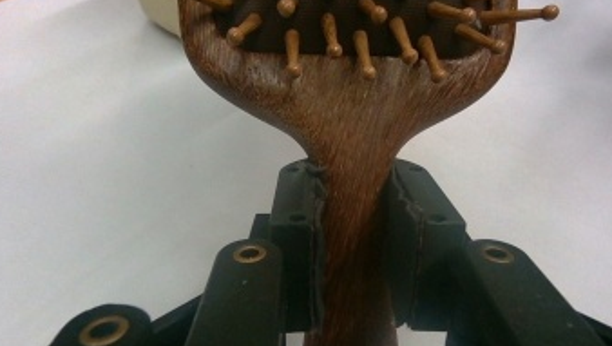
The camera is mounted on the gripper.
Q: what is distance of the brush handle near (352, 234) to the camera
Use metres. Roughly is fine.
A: Around 0.09 metres
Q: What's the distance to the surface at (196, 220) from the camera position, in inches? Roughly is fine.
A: Around 7 inches
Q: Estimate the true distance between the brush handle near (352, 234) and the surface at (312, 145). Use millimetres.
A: Around 23 millimetres
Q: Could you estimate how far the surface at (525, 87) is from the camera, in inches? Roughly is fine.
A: Around 10 inches
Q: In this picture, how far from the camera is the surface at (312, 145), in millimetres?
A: Around 92 millimetres
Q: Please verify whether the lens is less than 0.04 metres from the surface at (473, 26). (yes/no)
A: No
